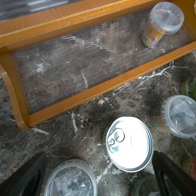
What left-right and up-down translation of the end effector aligns it with the tub @ 71,179, leaving depth alone?
=> left: 3.9 cm and down: 7.7 cm
How far must you still advance to be level with the tub @ 71,179?
=> 2.3 cm
